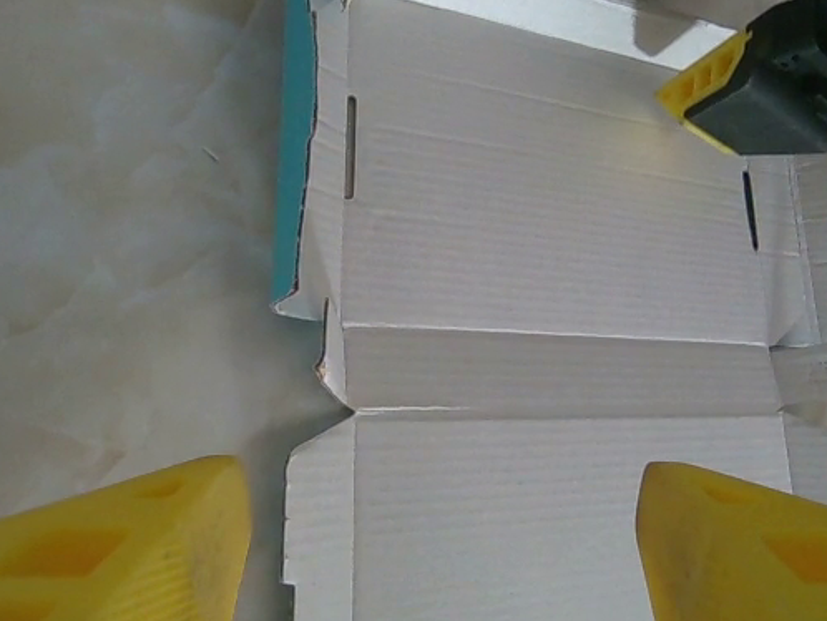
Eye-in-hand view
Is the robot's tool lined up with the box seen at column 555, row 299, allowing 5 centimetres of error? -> No
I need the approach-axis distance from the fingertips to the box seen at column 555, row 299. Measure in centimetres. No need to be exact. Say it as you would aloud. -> Fifteen centimetres
